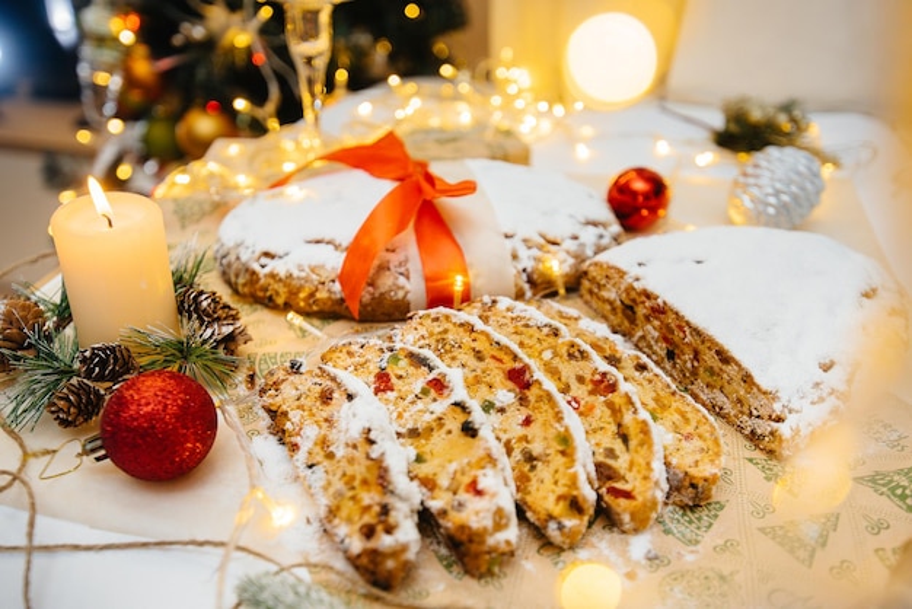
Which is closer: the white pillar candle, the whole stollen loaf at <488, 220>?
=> the white pillar candle
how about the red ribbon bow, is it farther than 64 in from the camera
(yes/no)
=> no
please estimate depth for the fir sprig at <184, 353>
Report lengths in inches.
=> 26.4 in
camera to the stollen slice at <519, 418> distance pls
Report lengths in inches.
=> 24.4 in
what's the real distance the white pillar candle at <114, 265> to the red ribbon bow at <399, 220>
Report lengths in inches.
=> 7.1 in
